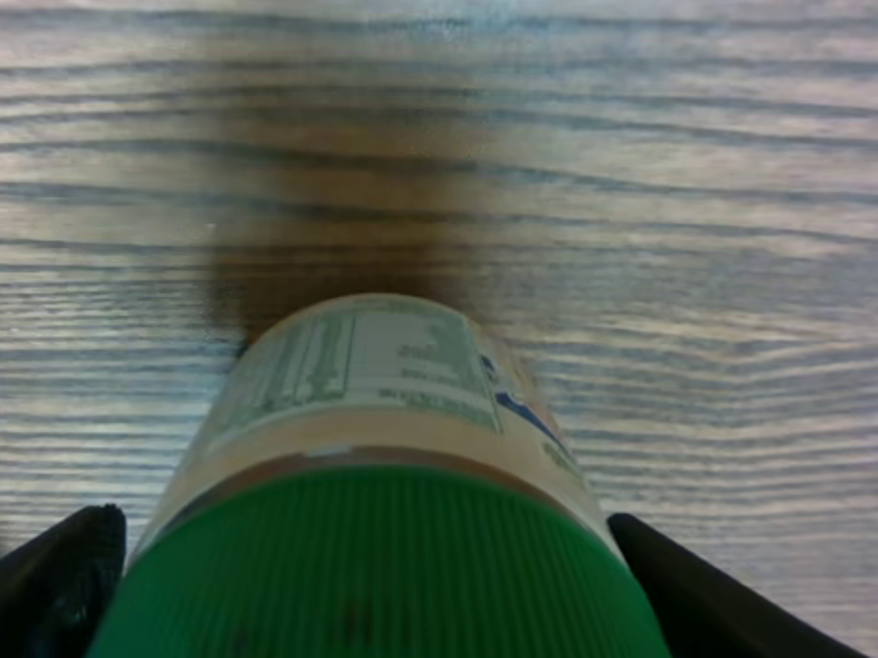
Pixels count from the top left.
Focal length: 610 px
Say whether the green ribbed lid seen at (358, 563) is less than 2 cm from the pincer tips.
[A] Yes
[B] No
B
